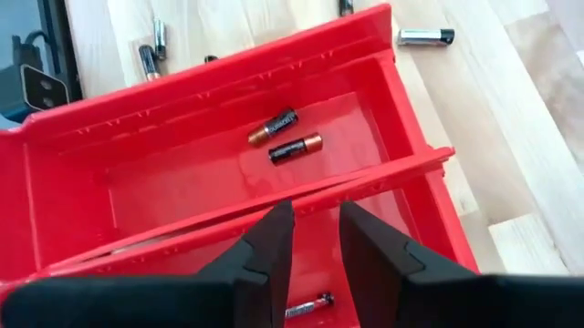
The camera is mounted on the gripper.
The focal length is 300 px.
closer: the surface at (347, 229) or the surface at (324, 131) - The surface at (347, 229)
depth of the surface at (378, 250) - 7.2 cm
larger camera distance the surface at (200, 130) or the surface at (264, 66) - The surface at (200, 130)
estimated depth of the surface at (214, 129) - 27.5 cm
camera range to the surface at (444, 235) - 21.2 cm
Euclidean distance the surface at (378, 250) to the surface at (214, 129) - 22.8 cm
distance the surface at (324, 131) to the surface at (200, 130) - 11.4 cm
